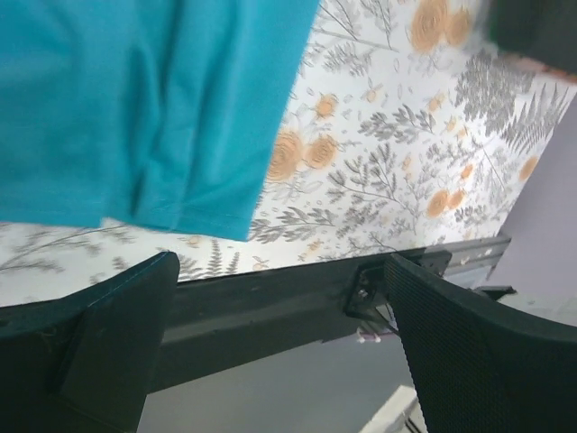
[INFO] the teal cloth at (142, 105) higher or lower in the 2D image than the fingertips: higher
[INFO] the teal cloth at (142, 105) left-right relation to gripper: left
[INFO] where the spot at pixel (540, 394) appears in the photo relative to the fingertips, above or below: below
